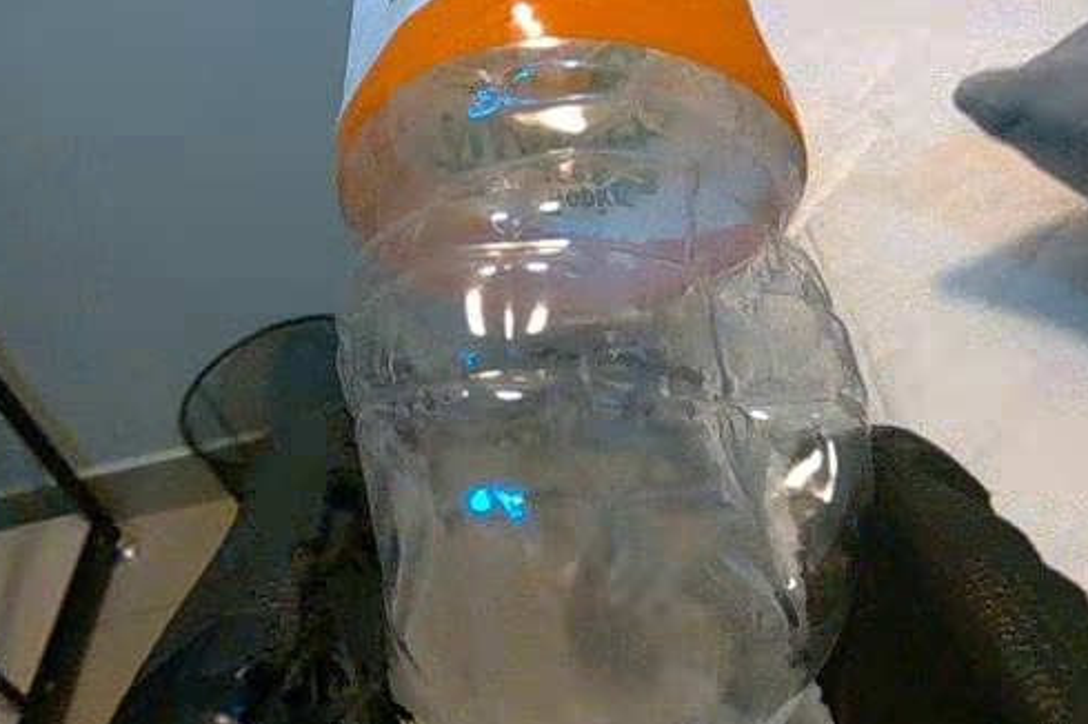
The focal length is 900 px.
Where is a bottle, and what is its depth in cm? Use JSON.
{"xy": [607, 396], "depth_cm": 7.3}
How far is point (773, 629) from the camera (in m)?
0.08
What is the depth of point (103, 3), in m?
0.88
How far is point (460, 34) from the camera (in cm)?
7.8
